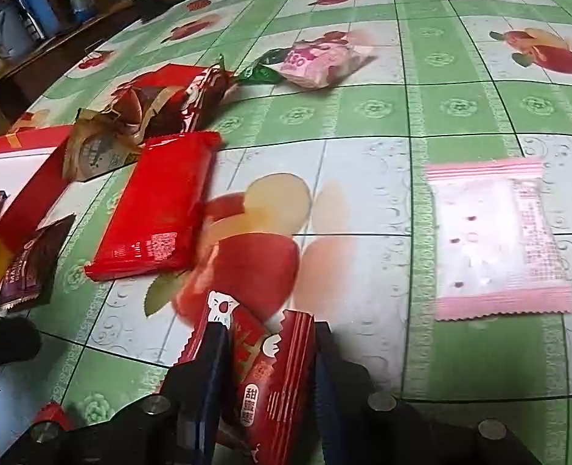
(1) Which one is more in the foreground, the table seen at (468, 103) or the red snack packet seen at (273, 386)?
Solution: the red snack packet
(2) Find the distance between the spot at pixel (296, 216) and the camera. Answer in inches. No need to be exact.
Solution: 7 in
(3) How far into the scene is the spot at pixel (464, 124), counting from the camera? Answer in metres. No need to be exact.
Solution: 0.19 m
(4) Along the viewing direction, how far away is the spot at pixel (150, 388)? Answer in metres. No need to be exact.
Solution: 0.13 m
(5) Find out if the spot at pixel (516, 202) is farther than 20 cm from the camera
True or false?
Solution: false
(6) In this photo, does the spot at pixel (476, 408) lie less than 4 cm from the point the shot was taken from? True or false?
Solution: false
